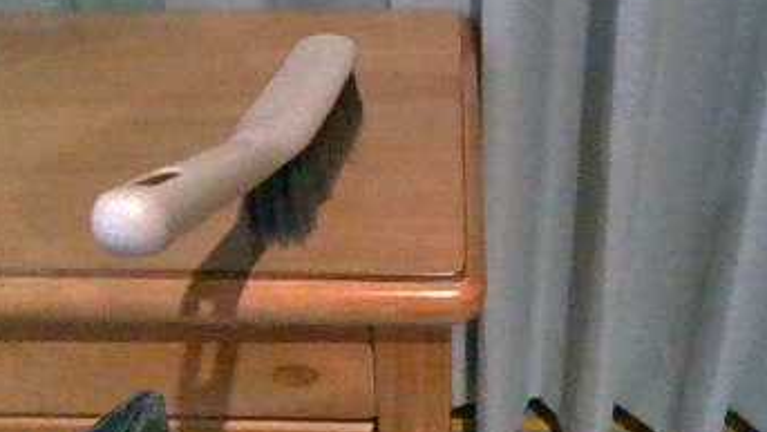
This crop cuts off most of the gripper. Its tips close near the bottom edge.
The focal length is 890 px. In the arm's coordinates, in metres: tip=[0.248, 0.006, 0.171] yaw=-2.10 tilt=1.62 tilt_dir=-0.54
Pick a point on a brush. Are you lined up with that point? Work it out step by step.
Brush: pixel (242, 146)
Going straight down, the gripper lands: below the picture
Error right in the picture ≈ -0.101 m
Error up in the picture ≈ 0.280 m
Picture right, in the arm's axes = (cos(yaw), sin(yaw)) = (cos(-2.10), sin(-2.10)) = (-0.505, -0.863)
Picture up, in the arm's axes = (-sin(yaw), cos(yaw)) = (0.863, -0.505)
Move = error right · picture right + error up · picture up = -0.101 · (-0.505, -0.863) + 0.280 · (0.863, -0.505) = (0.293, -0.054) m
New position = tip + move = (0.248, 0.006) + (0.293, -0.054) = (0.541, -0.048) m
Distance to move = √(0.293² + (-0.054)²) = 0.298 m
Lined up (within 0.02 m)? 0.298 ≥ 0.02, so no
